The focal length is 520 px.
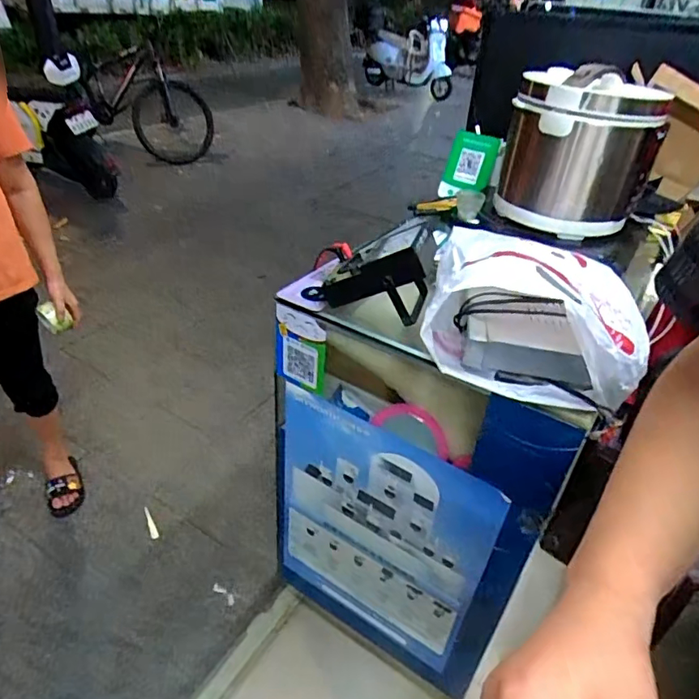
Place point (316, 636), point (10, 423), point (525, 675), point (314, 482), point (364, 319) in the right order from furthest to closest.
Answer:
point (10, 423) > point (316, 636) > point (314, 482) > point (364, 319) > point (525, 675)

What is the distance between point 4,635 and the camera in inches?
48.92

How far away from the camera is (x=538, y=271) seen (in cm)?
61.0

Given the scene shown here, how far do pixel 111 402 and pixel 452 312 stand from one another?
161.6 centimetres

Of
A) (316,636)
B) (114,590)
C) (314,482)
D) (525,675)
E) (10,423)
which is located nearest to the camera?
(525,675)

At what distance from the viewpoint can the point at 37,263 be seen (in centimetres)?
125.5

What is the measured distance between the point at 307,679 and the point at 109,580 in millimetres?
612

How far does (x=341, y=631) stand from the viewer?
1.247 meters

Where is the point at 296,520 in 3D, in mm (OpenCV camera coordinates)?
(-114, 368, 1116)

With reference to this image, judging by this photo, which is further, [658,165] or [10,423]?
[10,423]

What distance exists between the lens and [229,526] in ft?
5.014

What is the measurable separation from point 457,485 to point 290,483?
1.315 feet

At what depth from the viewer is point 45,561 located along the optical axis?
4.685ft

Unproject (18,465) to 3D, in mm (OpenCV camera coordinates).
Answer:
(-1058, 371, 1655)

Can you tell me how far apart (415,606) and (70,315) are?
104.3 centimetres

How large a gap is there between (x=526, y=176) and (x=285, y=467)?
749 mm

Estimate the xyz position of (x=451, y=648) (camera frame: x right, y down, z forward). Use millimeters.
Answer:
(194, 570, 988)

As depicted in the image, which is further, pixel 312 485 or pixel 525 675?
pixel 312 485

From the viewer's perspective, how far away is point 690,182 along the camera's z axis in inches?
43.53

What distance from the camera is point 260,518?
1.553 m

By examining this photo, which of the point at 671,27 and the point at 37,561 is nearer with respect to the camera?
the point at 671,27

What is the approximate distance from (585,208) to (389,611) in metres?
0.889

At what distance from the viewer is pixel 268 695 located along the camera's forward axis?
112.9cm
